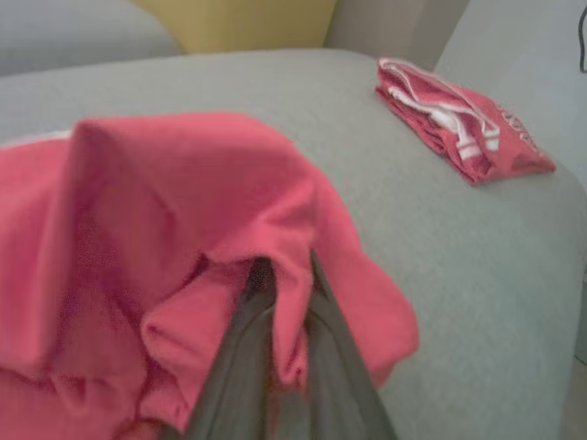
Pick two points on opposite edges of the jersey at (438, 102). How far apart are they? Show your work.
Actual span ≈ 20.1 cm
Opposite edges: (387, 58), (521, 175)
Span in the image = √((521 - 387)² + (175 - 58)²) = 178 px
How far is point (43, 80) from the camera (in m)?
0.260
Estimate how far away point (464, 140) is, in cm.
30.7
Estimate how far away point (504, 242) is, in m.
0.260
